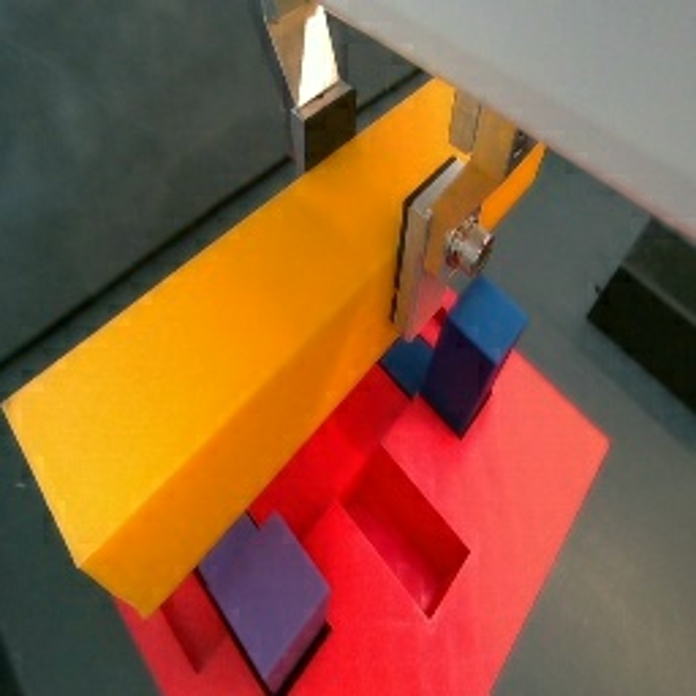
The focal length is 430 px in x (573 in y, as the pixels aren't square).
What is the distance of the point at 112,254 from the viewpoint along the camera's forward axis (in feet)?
1.066

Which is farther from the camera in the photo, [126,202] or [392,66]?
[392,66]

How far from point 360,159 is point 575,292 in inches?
11.89

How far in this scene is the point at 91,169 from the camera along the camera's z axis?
1.017 ft

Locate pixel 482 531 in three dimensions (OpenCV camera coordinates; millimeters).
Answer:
(73, 69, 216)

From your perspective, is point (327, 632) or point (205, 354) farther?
point (327, 632)

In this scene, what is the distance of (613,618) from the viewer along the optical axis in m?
0.253

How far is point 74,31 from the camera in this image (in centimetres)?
29.9

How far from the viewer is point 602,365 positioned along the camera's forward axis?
335 millimetres

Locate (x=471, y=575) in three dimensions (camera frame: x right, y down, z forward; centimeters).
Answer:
(6.4, 8.2, 20.6)

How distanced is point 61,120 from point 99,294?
0.311 feet

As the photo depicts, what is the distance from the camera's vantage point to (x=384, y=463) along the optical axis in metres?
0.237

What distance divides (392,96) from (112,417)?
46.0cm

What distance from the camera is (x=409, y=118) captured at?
0.151 meters

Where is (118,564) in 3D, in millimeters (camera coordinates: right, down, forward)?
(-45, 32, 85)

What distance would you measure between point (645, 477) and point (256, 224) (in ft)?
1.017

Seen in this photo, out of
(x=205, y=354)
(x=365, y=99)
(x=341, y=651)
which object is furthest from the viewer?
(x=365, y=99)

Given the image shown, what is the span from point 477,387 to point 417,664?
9.9 cm

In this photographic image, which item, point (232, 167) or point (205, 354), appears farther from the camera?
point (232, 167)

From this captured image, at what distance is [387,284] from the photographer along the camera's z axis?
0.124 metres

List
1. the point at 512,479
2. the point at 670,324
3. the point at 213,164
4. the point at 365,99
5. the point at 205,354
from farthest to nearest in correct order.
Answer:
the point at 365,99 > the point at 213,164 > the point at 670,324 > the point at 512,479 > the point at 205,354

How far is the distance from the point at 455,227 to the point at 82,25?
0.326 meters

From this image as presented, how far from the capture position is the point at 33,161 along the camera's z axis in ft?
0.949
